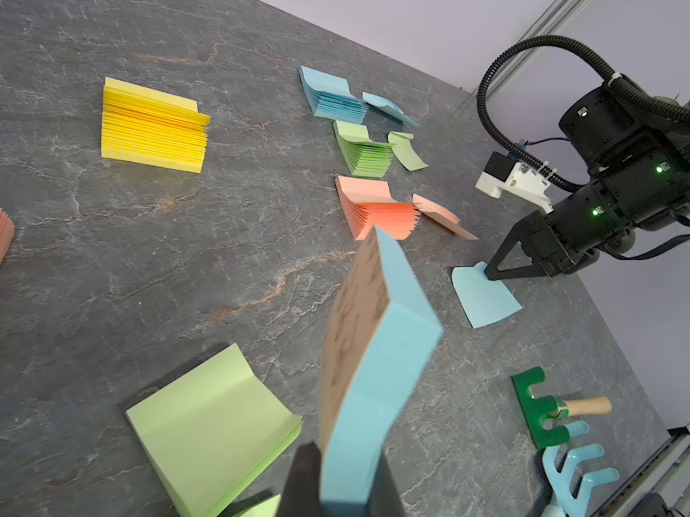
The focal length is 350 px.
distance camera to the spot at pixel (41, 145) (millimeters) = 252
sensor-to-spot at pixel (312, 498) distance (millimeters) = 73
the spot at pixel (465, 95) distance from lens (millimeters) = 788
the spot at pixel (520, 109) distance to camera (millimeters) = 796
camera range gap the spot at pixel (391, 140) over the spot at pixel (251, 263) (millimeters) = 216
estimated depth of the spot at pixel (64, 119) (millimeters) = 271
